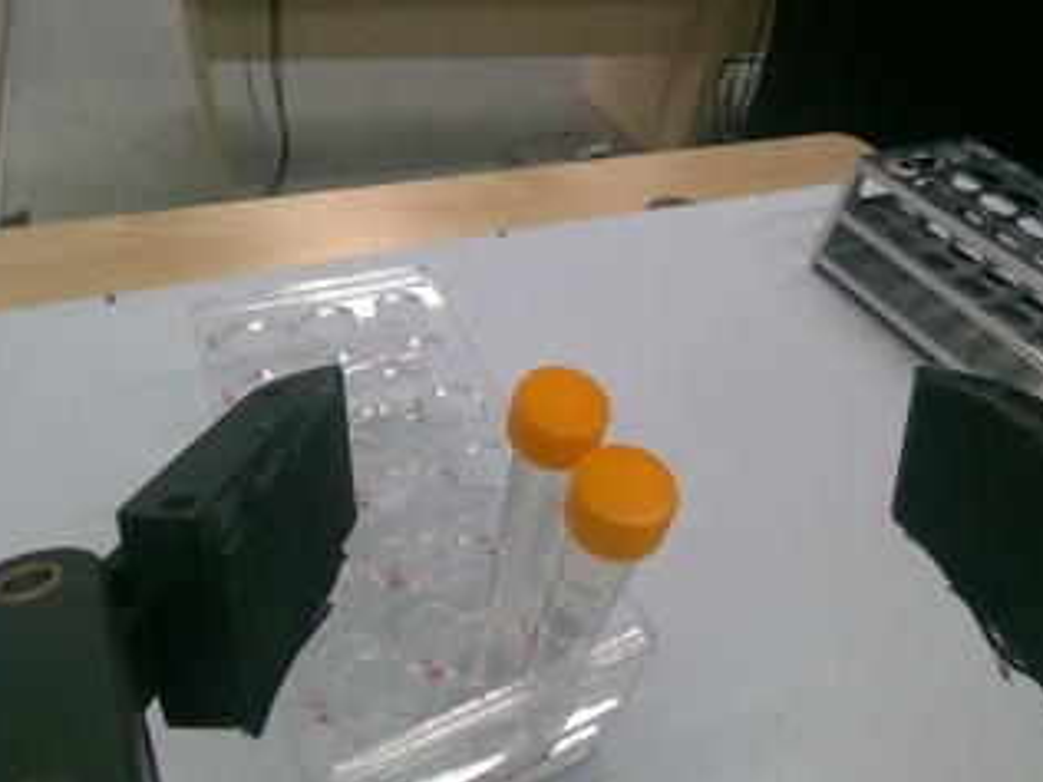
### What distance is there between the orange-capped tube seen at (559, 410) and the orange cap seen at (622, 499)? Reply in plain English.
approx 0.025 m

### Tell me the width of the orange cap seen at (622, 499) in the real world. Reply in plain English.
About 0.020 m across.

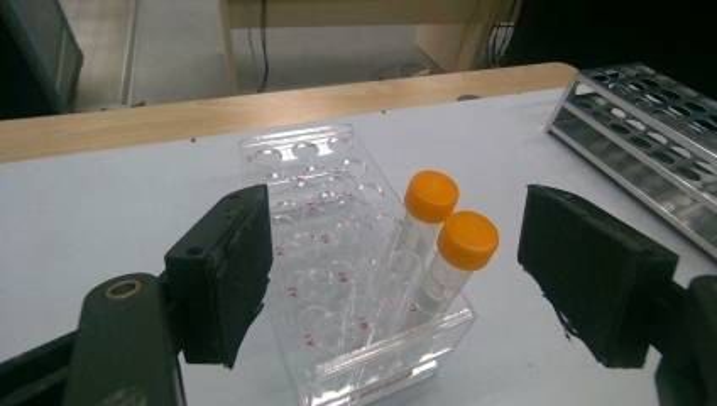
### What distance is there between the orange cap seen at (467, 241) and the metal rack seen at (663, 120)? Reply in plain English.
approx 0.299 m

